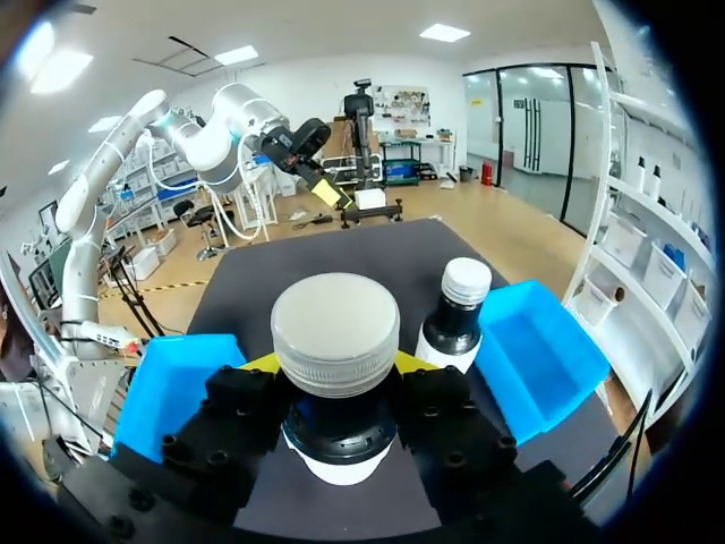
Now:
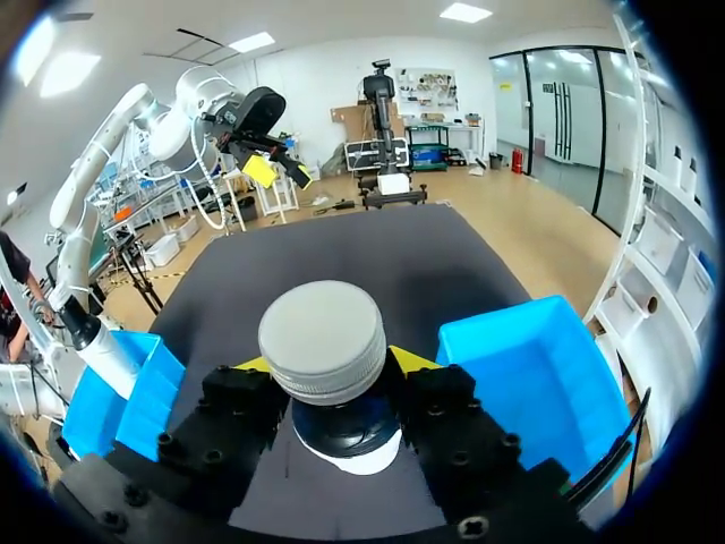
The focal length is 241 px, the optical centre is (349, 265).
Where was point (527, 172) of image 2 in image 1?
[496, 184]
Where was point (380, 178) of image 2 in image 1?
[357, 193]
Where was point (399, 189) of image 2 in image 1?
[375, 204]
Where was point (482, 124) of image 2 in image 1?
[453, 139]
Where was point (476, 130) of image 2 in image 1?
[447, 145]
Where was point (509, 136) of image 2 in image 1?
[479, 150]
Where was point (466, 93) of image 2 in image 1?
[438, 109]
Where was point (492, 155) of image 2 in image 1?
[462, 169]
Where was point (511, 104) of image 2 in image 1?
[482, 120]
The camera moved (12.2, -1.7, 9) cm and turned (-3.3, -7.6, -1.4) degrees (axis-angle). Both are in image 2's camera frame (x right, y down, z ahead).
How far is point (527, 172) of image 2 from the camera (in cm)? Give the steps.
In image 1: (496, 184)
Lens distortion: too large to triangulate
Estimated depth ≈ 303.4 cm
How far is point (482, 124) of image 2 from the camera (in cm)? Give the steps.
In image 1: (453, 139)
Lens distortion: too large to triangulate
Estimated depth ≈ 337.3 cm
